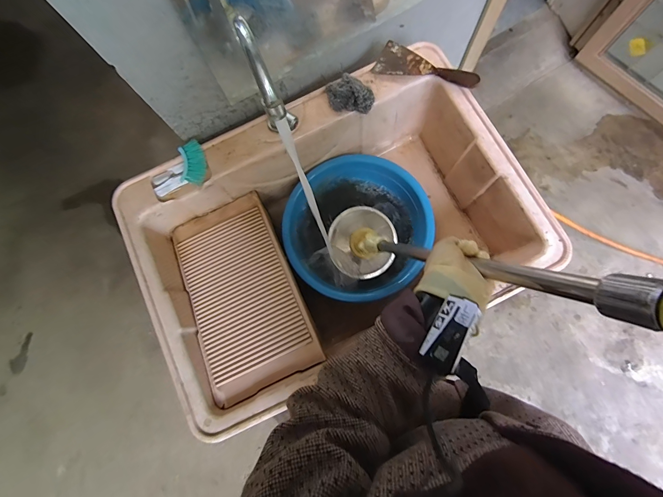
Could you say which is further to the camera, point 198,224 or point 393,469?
point 198,224

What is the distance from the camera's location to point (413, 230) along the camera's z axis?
0.822m

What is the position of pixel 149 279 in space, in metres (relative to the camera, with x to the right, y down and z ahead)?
(-0.363, 0.062, 0.653)

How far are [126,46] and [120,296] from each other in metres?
1.390

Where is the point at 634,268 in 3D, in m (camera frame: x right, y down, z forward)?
(1.265, 0.083, 1.368)

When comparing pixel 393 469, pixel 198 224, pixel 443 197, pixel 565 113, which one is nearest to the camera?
pixel 393 469

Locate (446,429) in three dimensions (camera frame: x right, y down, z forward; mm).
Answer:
(107, 167, 303)

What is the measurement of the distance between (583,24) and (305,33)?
61.77 inches

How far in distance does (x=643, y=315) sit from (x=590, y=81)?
1851mm

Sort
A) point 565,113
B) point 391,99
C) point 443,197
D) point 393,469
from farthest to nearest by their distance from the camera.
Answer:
point 565,113 > point 443,197 > point 391,99 > point 393,469

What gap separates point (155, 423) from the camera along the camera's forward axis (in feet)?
4.324

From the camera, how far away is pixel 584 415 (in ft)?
4.155

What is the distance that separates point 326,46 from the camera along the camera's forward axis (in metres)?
0.686

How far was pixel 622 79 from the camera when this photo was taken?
1.431m

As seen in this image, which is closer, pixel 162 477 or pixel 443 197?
pixel 443 197

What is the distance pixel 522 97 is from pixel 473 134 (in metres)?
1.147

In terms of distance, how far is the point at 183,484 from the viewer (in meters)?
1.310

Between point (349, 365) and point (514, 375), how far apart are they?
49.69 inches

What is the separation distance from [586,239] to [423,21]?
1153 mm

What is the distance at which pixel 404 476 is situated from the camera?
22.8cm

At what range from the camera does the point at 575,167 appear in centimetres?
146.9

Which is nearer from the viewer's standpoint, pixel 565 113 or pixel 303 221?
pixel 303 221

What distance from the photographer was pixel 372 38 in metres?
0.740
